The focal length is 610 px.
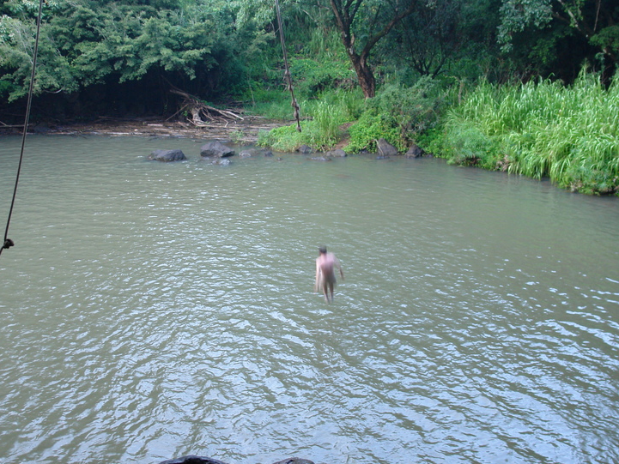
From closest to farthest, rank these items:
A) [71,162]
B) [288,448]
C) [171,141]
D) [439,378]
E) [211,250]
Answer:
[288,448] < [439,378] < [211,250] < [71,162] < [171,141]

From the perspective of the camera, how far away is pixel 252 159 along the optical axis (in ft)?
53.9

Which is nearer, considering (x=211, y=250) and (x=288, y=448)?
(x=288, y=448)

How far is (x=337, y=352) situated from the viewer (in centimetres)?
584

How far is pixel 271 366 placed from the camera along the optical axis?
18.2ft

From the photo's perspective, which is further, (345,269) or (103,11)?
(103,11)

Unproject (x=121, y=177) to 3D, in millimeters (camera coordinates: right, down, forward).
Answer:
(-4299, -1218, 13985)

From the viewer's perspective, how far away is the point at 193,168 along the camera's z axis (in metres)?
15.2

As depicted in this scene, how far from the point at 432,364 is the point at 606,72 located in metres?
15.0

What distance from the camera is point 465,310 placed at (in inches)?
268

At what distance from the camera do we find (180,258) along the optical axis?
28.0ft

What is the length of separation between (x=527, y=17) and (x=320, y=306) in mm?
12408

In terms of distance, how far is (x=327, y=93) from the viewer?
2115cm

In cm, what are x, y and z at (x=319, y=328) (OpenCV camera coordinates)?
(11, 102, 633)

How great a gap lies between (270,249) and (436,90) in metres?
10.7

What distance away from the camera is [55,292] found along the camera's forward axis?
7.17 metres

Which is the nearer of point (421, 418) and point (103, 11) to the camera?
point (421, 418)

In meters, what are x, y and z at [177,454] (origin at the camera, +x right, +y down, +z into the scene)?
(-0.95, 1.60, 4.25)

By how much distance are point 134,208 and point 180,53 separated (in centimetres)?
1182

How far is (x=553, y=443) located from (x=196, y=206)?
8352mm

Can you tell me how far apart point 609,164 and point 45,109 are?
1873 cm

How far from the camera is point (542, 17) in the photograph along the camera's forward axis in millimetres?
16092

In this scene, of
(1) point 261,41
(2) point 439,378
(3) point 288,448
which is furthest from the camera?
(1) point 261,41
